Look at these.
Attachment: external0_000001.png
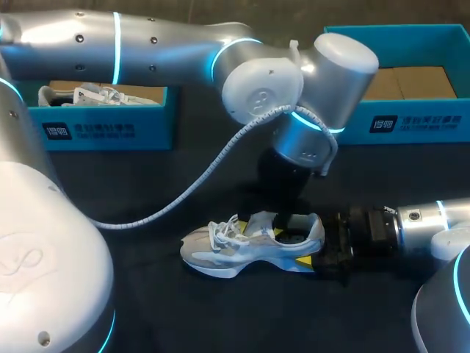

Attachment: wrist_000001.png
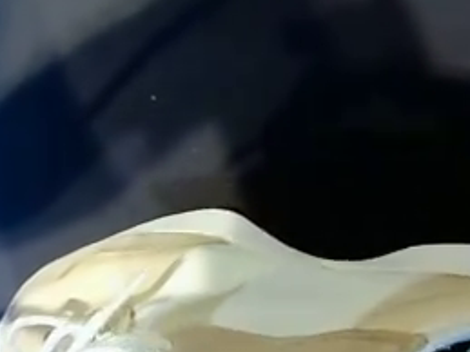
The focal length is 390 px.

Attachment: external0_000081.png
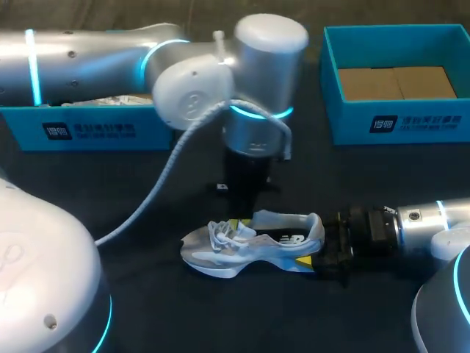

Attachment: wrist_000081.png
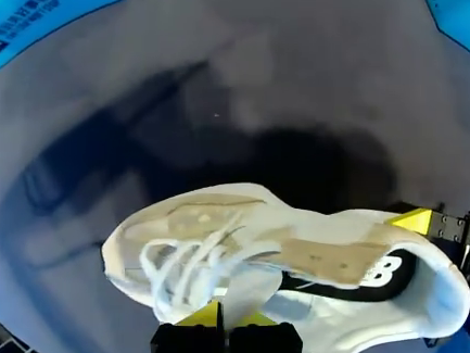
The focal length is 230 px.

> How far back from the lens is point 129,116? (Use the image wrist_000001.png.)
It's 20.0 cm away.
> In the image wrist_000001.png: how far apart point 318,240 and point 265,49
9.2 cm or so.
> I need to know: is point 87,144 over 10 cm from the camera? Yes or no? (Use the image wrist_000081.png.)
Yes.
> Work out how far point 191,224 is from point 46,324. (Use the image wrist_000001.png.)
8.0 cm
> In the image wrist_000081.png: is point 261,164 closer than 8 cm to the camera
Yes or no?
No.
